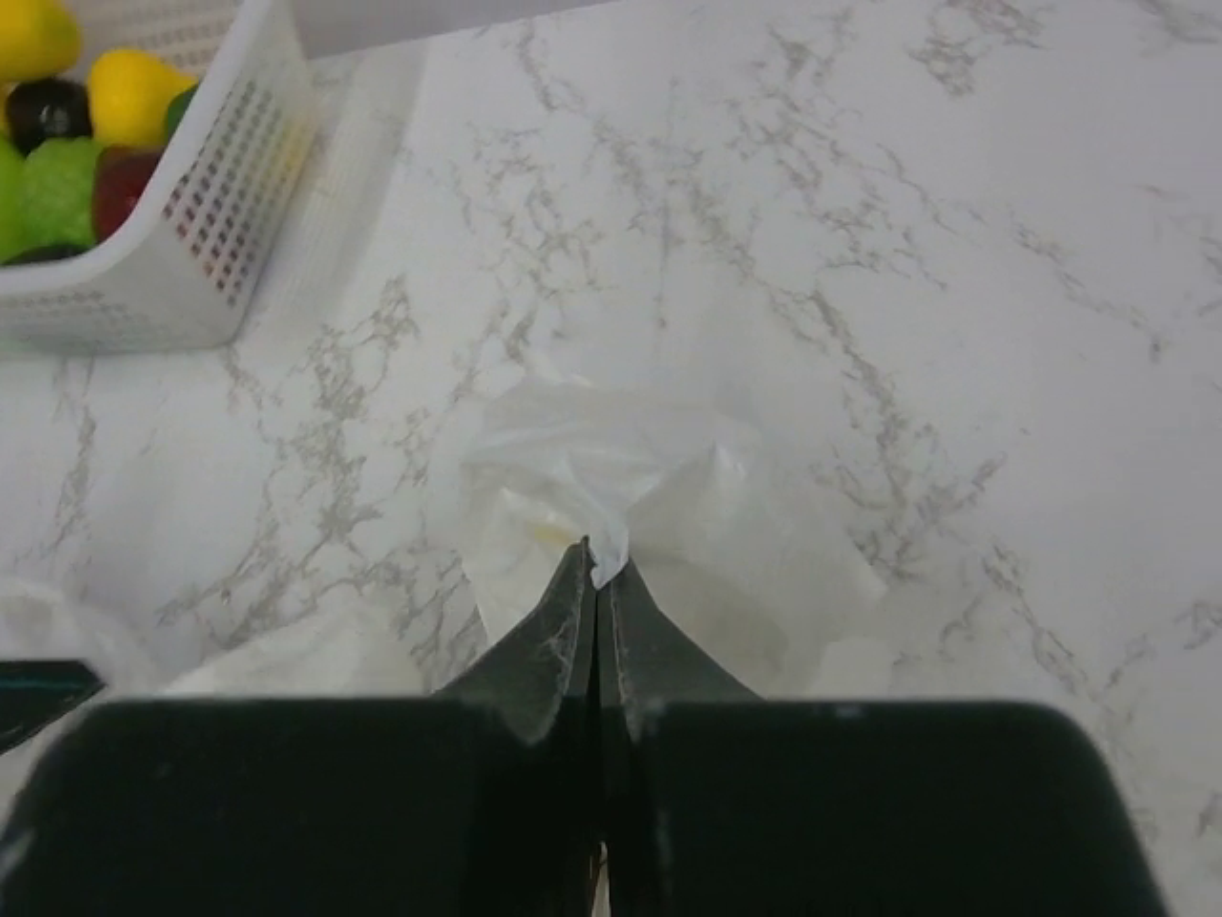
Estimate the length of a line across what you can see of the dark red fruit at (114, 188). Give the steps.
True size ≈ 4.8 cm
Opposite edges: (94, 230), (134, 149)
Size in pixels = √((134 - 94)² + (230 - 149)²) = 90 px
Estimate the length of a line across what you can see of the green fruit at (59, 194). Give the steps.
True size ≈ 6.0 cm
Opposite edges: (58, 242), (61, 139)
Size in pixels = √((61 - 58)² + (242 - 139)²) = 103 px
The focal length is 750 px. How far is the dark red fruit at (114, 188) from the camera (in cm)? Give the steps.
Depth = focal length · true size / size in pixels = 750 · 4.8 / 90 = 40.0 cm
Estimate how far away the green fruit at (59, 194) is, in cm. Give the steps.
Depth = focal length · true size / size in pixels = 750 · 6.0 / 103 = 43.7 cm
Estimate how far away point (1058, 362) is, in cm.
30.5
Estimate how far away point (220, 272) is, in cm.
39.7
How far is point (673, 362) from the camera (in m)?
0.35
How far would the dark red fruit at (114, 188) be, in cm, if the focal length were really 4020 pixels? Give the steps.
Depth = focal length · true size / size in pixels = 4020 · 4.8 / 90 = 214.4 cm
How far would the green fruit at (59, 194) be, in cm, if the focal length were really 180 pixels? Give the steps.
Depth = focal length · true size / size in pixels = 180 · 6.0 / 103 = 10.5 cm
